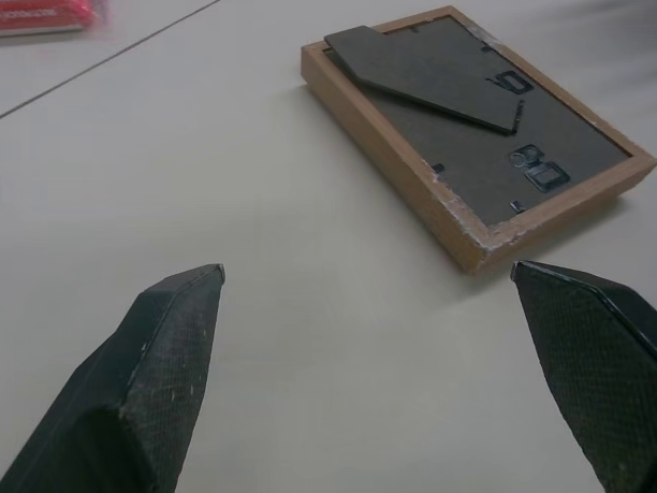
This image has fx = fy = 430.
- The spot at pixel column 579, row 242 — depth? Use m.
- 0.216 m.
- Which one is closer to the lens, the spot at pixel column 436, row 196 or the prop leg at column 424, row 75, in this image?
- The spot at pixel column 436, row 196.
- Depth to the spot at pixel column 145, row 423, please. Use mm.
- 60 mm.
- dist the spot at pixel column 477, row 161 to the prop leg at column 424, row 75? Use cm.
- 6.4 cm.
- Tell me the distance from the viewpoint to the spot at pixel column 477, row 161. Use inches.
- 8.2 in.
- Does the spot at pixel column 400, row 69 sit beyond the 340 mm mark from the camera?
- No.
